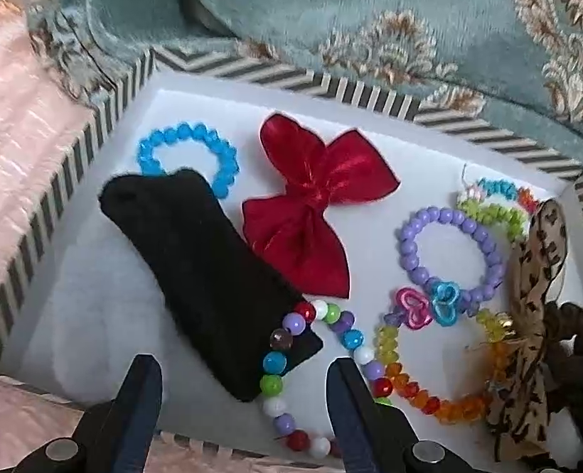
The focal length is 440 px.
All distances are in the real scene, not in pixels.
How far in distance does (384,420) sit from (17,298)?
15.7 centimetres

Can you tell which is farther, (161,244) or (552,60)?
(552,60)

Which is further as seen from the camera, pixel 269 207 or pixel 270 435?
pixel 269 207

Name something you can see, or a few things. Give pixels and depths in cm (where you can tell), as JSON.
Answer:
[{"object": "red bow", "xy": [308, 207], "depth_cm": 22.2}, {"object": "leopard-print bow", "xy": [529, 341], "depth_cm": 19.8}, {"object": "mixed-colour bead bracelet", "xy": [284, 412]}, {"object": "blue bead bracelet", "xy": [170, 139]}, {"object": "purple bead bracelet", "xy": [412, 242]}]

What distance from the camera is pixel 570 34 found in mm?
290

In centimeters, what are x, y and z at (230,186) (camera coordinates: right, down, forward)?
(-3.4, -2.8, 24.5)

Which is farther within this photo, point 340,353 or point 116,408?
point 340,353

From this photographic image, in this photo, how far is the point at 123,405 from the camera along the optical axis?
0.087m

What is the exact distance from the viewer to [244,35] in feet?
1.020

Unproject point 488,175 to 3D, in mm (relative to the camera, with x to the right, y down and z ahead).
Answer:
(144, -46, 295)

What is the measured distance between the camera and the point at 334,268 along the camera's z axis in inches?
8.43

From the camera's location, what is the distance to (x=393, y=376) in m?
0.194

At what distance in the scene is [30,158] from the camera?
0.244 meters

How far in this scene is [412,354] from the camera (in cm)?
20.5

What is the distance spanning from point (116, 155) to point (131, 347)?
0.453 ft

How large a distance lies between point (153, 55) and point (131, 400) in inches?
9.56

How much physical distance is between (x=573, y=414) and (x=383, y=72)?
26.0 centimetres

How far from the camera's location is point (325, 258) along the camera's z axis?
214 mm
